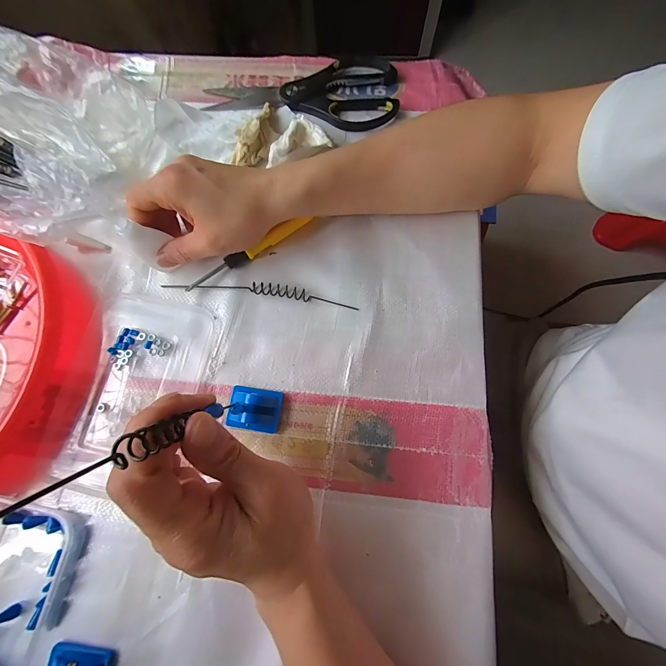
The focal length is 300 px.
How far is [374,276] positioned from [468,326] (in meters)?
0.097

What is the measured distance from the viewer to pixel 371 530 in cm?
23.5

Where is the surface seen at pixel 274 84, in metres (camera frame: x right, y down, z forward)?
(-0.071, -0.300, 0.360)

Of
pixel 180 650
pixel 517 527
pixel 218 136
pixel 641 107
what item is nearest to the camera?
pixel 641 107

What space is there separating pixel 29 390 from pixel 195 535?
261 millimetres

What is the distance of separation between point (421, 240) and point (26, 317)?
391mm

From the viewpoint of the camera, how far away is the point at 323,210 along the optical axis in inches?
10.60

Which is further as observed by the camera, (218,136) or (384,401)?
(218,136)

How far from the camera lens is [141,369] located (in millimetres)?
277

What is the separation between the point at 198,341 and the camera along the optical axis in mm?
280

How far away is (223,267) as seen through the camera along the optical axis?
291mm

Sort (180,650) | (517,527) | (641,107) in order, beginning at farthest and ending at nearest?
(517,527) > (180,650) > (641,107)

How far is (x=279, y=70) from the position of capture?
36.5cm

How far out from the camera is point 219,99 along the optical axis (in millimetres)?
351

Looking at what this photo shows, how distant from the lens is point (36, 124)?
0.321 metres

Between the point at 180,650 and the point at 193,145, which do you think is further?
the point at 193,145

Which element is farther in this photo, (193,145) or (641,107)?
(193,145)

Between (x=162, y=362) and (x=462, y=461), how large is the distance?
0.899 feet

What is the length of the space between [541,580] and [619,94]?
1.627ft

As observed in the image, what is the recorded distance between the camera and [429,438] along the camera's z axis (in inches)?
9.78

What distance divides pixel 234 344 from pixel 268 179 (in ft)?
0.476

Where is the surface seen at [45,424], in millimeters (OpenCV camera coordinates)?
(-256, 81, 269)

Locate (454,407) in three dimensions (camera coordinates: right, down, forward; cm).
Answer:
(10.1, 6.2, 25.4)
